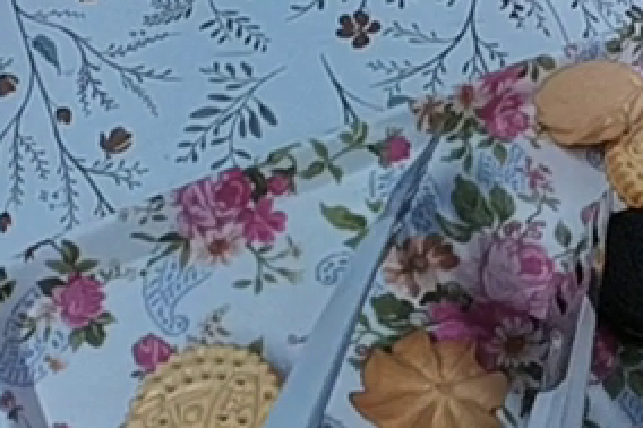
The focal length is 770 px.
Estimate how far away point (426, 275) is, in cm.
24.4
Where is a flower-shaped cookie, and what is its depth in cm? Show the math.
Location: (433, 401)
Edges: (360, 389), (498, 413)
Span in the image = √((498 − 360)² + (413 − 389)²) = 140 px
Physical span ≈ 4.1 cm
Distance from the camera = focal length × physical span / span in the image = 770 × 4.1 / 140 = 22.5 cm
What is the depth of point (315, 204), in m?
0.25
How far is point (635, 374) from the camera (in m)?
0.23
